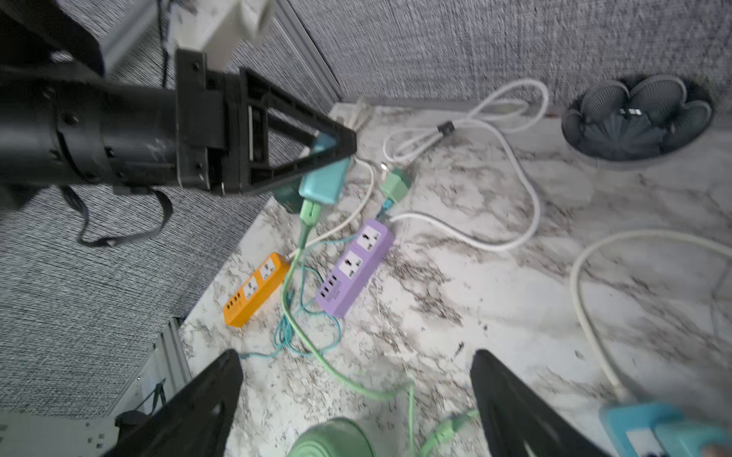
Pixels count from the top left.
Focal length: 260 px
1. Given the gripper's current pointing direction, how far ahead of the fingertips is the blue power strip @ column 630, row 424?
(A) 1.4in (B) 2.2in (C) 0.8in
B
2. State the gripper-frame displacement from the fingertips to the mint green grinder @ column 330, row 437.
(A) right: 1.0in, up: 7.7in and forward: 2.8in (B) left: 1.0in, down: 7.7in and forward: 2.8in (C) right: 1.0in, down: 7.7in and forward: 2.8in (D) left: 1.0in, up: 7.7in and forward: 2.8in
B
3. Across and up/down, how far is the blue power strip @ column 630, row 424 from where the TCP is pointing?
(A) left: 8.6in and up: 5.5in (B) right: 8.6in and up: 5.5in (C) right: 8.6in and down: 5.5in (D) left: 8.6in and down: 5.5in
C
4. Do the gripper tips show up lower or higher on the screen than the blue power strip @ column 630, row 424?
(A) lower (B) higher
B
